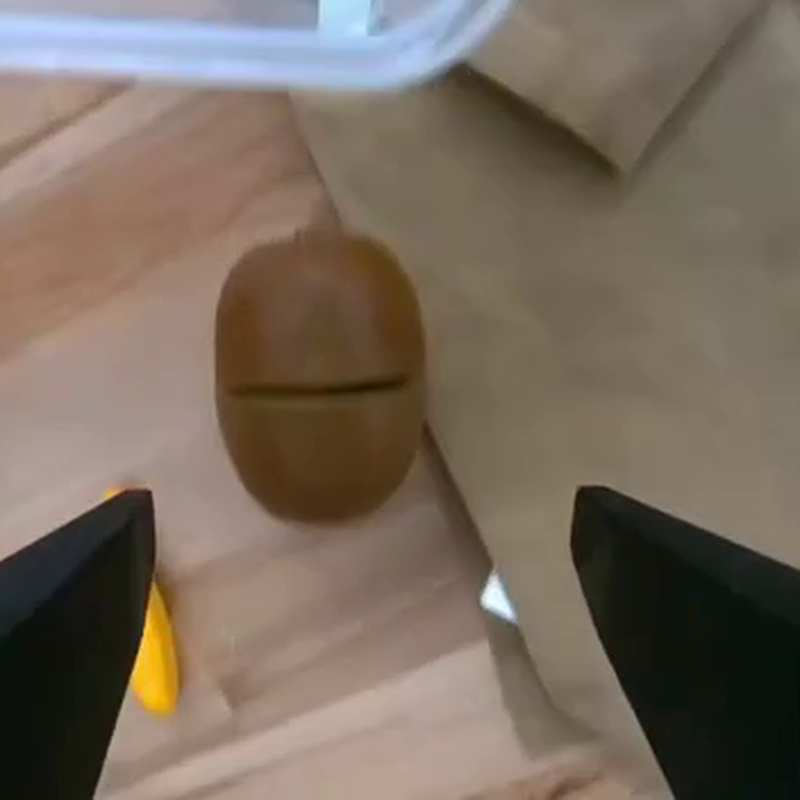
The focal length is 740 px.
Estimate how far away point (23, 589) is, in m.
0.073
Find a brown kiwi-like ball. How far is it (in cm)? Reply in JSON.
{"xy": [319, 373], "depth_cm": 15.0}
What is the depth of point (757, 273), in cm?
17.8
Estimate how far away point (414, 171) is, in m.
0.184
